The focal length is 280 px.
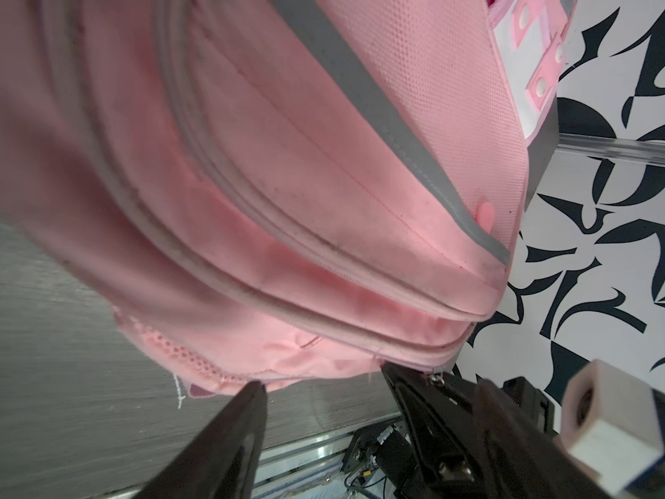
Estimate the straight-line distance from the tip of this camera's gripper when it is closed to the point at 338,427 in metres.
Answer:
0.381

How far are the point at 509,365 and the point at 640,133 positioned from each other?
1.961 feet

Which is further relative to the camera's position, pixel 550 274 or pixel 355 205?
pixel 550 274

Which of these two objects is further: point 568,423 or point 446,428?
point 446,428

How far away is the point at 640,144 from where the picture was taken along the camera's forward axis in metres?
0.569

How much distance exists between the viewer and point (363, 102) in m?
0.100

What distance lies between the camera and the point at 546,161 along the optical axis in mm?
649

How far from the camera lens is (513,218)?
0.193 meters

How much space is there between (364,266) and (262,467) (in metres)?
0.330

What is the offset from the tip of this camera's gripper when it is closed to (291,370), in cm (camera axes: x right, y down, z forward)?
(-3.1, 0.9, 5.0)

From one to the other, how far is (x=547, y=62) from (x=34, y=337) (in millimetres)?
381

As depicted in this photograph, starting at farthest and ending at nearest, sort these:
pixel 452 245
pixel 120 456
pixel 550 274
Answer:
pixel 550 274 → pixel 120 456 → pixel 452 245

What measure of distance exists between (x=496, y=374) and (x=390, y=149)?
0.769 metres

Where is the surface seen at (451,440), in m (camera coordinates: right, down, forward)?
(0.071, 0.105, 0.160)

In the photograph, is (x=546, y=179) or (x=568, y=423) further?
(x=546, y=179)

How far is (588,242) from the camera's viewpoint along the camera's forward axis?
61.2cm

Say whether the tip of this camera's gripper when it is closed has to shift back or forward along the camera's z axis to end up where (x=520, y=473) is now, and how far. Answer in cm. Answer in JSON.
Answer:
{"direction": "back", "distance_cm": 3.0}

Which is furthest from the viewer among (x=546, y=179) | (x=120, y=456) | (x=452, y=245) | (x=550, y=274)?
(x=546, y=179)

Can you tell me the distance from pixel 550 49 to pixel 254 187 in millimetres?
256

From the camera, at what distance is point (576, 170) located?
66.1 centimetres

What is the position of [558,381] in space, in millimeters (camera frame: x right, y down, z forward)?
(520, 285, 592)

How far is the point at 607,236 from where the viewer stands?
23.26 inches

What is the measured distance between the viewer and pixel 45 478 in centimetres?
20.6

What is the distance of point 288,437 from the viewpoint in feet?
1.160

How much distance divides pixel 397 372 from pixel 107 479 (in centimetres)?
22.7

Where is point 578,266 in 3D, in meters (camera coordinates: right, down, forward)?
(0.602, 0.040, 0.614)

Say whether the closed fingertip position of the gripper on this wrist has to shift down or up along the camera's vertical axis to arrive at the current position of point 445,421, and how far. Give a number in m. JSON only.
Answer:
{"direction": "down", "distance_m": 0.048}
